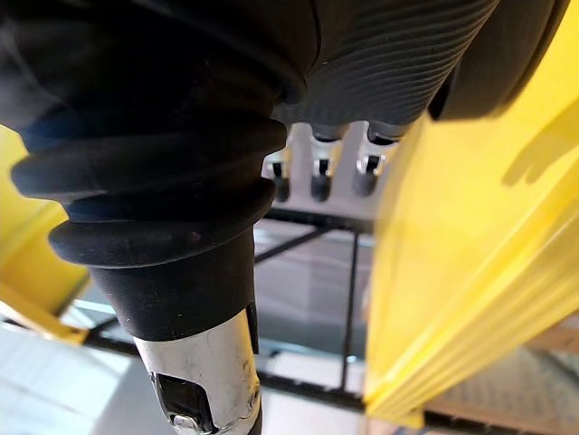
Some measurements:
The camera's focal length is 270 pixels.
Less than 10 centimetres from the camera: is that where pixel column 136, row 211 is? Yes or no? yes
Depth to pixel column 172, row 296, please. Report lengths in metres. 0.075 metres
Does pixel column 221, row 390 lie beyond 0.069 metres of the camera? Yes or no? yes
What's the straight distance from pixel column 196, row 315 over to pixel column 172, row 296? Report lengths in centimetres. 1.0 centimetres
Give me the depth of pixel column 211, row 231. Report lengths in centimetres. 6.4 centimetres
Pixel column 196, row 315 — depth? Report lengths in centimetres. 8.0 centimetres
